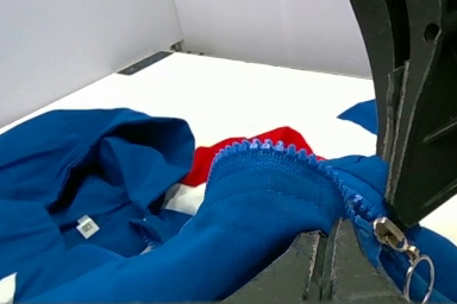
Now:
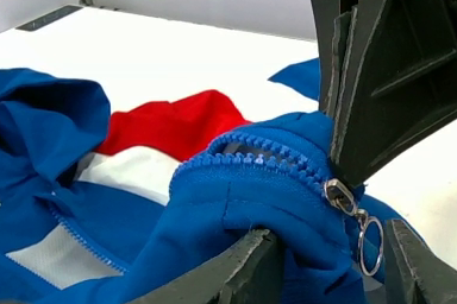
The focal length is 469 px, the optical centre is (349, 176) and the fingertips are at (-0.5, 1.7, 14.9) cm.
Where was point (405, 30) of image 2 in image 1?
[456, 78]
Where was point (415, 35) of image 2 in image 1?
out of view
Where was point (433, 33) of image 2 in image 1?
out of view
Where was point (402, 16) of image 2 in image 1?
[453, 65]
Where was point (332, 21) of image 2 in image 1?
[387, 76]
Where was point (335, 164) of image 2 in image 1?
[390, 205]
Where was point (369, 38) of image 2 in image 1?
[420, 88]
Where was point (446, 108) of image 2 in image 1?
out of view
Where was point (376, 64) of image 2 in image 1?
[428, 112]
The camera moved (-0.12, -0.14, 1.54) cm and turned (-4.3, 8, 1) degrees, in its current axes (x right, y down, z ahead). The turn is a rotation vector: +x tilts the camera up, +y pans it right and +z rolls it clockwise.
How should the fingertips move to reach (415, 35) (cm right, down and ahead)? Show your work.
Match in image 1: out of view, so can't triangulate
Depth by eye ≈ 19.5 cm
Right of the camera = (x - centre x) · depth / focal length = (415 - 349) · 19.5 / 469 = 2.7 cm
Down from the camera = (y - centre y) · depth / focal length = (35 - 176) · 19.5 / 469 = -5.9 cm
Offset = (right, down, depth) - fingertips = (2.7, -5.9, 19.5) - (-0.5, 1.7, 14.9) = (3.2, -7.6, 4.6) cm
Would closing now pinch that exact spot? no
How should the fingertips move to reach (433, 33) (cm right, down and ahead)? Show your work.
Match in image 1: out of view, so can't triangulate
Depth by eye ≈ 19.3 cm
Right of the camera = (x - centre x) · depth / focal length = (433 - 349) · 19.3 / 469 = 3.5 cm
Down from the camera = (y - centre y) · depth / focal length = (33 - 176) · 19.3 / 469 = -5.9 cm
Offset = (right, down, depth) - fingertips = (3.5, -5.9, 19.3) - (-0.5, 1.7, 14.9) = (4.0, -7.6, 4.4) cm
Would closing now pinch that exact spot? no
